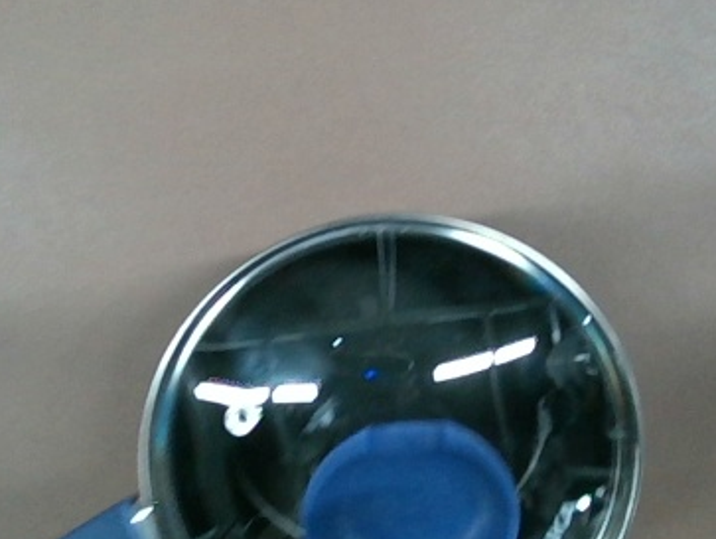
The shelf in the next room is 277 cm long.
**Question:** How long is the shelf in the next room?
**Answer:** 277 cm

**Question:** Let me check the distance from the spot at 584,484 to the blue knob at 415,516.
**Answer:** Around 78 mm, point to point.

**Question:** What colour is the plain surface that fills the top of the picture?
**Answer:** Greyish brown

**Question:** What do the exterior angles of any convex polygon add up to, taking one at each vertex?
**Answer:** They add up to 360 degrees.

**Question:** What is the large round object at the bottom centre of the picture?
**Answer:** It is a pot or pan with a glass lid.

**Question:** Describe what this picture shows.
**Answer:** A pot with a shiny metal-rimmed glass lid and a blue knob sits on a plain brownish surface, with ceiling lights reflected in the glass.

